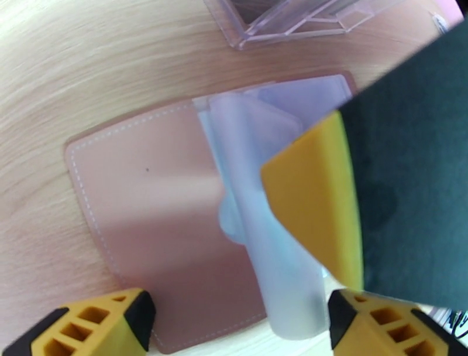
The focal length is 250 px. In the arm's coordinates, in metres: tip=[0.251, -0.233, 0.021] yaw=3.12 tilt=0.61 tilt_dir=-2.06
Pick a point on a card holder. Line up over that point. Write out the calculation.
Card holder: pixel (145, 217)
Spot straight below the gripper: (229, 289)
Gap right in the picture ≈ -0.036 m
Gap up in the picture ≈ 0.034 m
Picture right, in the arm's axes = (cos(yaw), sin(yaw)) = (cos(3.12), sin(3.12)) = (-1.000, 0.022)
Picture up, in the arm's axes = (-sin(yaw), cos(yaw)) = (-0.022, -1.000)
Move = gap right × picture right + gap up × picture up = -0.036 × (-1.000, 0.022) + 0.034 × (-0.022, -1.000) = (0.035, -0.035) m
New position = tip + move = (0.251, -0.233) + (0.035, -0.035) = (0.286, -0.268) m
Distance to move = √(0.035² + (-0.035)²) = 0.049 m
Already lined up (within 0.02 m)? 0.049 ≥ 0.02, so no
